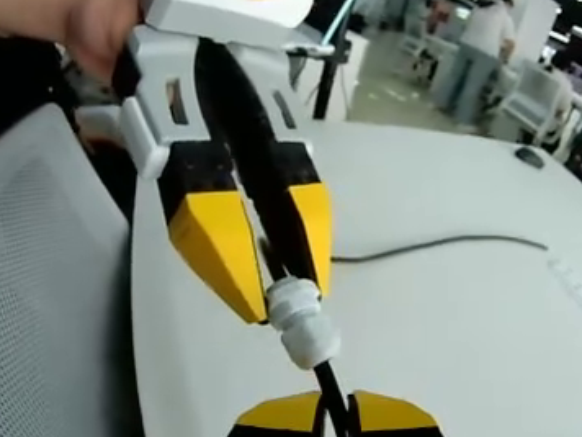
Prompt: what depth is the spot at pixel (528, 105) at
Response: Somewhere near 2.31 meters.

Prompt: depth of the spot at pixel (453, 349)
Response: It's roughly 0.30 meters from the lens.

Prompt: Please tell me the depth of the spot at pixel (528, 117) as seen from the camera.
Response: Roughly 2.32 meters from the viewpoint.

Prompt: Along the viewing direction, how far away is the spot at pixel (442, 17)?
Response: Around 4.24 meters.

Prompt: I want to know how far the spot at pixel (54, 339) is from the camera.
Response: Somewhere near 0.21 meters.

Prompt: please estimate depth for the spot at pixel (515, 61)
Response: Looks like 2.68 meters.

